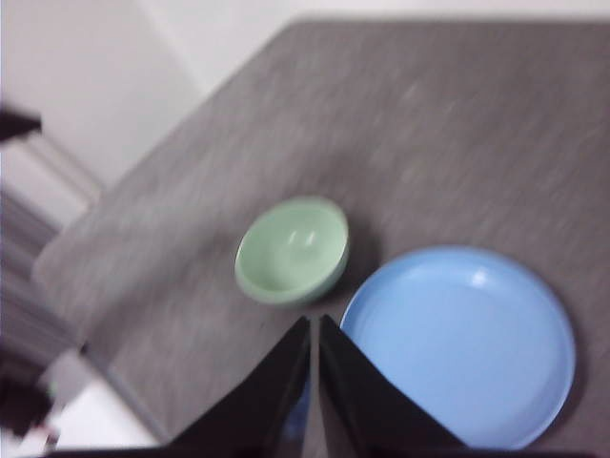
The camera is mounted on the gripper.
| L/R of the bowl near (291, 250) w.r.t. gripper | left |
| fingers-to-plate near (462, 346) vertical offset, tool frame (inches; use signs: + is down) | 6.8 |
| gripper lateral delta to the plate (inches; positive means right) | 5.4 |
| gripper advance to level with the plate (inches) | 8.8 |
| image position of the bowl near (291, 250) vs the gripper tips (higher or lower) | higher |
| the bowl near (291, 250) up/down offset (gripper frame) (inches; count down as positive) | 5.9 |
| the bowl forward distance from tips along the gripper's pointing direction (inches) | 15.3 |
